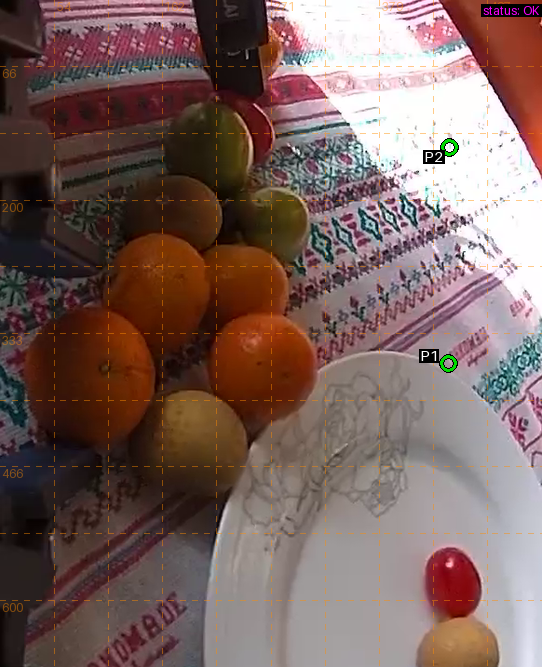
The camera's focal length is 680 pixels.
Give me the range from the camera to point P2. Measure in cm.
36.6
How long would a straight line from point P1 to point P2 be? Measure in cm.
13.9
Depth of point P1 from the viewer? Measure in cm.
29.4
